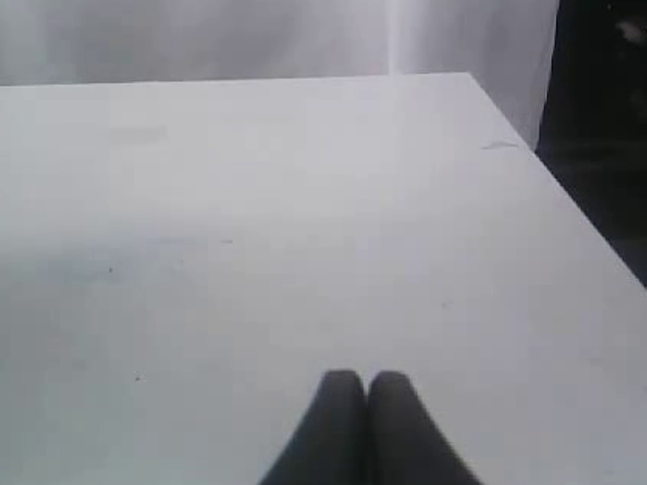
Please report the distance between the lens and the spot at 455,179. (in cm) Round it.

~53 cm

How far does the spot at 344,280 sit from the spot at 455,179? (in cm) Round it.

~15 cm

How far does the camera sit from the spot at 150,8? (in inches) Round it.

~28 in

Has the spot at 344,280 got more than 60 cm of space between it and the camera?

no

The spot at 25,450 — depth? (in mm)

~329 mm

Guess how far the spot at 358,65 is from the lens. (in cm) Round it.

~77 cm

